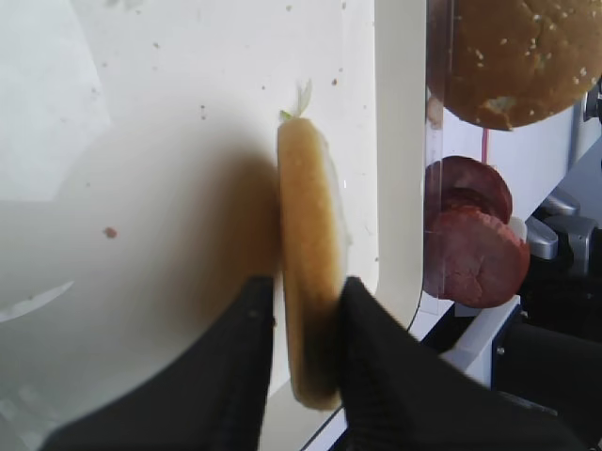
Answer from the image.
alignment move for the crumb located at x=111, y=234?

Roughly 2.2 in left and 0.5 in up.

In the direction the gripper is pointing, how far off is the crumb located at x=111, y=234?

That'd be 0.8 in.

